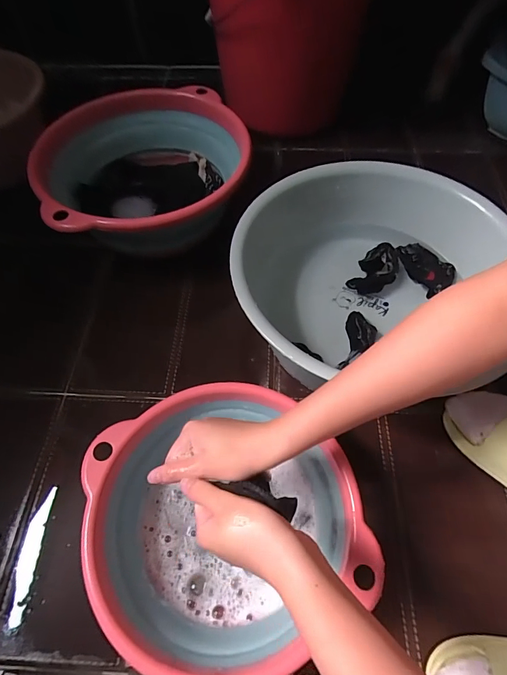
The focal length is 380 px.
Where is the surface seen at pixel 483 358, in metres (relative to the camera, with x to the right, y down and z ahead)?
(0.177, 0.016, 0.288)

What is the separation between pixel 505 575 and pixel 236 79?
45.18 inches

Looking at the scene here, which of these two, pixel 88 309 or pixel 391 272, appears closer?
pixel 391 272

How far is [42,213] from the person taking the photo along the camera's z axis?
54.9 cm

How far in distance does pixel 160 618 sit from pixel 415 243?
2.027 feet

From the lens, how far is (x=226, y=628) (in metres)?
0.38

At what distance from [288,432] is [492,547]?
47.2cm

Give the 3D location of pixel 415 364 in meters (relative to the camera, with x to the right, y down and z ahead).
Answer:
(0.127, 0.021, 0.293)

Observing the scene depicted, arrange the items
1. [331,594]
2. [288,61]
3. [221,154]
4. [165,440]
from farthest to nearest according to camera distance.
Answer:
[288,61], [221,154], [165,440], [331,594]

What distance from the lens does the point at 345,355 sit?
0.54 metres

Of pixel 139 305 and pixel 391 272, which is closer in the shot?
pixel 391 272

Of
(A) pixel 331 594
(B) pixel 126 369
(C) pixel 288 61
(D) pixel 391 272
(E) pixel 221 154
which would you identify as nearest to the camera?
(A) pixel 331 594

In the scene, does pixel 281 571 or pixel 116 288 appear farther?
pixel 116 288

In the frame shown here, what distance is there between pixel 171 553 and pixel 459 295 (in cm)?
39.5

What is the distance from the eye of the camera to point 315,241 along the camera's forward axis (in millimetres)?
642

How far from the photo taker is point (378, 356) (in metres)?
0.30

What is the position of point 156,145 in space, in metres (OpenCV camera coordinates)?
(-0.196, -0.390, 0.759)

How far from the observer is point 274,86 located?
1.01 metres

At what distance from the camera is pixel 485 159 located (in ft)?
2.69

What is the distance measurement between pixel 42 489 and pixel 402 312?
0.56 meters

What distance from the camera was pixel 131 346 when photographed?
2.595 feet

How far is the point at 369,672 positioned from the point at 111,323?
0.69 meters

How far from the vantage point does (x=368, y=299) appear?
1.956 feet
